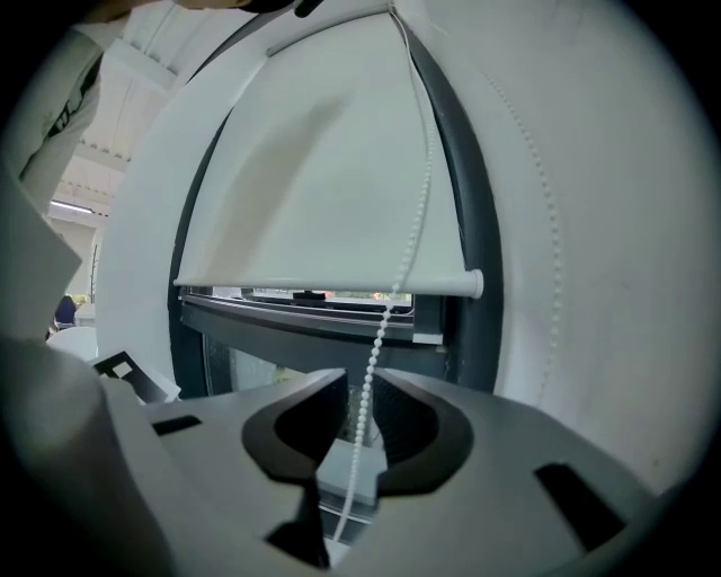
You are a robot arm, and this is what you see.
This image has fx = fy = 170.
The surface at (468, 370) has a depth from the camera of 126 millimetres.
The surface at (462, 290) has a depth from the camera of 134 millimetres.
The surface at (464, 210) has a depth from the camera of 144 millimetres.
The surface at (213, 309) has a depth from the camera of 315 millimetres.
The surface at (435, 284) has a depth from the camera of 142 millimetres.
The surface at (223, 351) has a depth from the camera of 521 millimetres.
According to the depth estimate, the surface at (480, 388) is 120 millimetres from the camera.
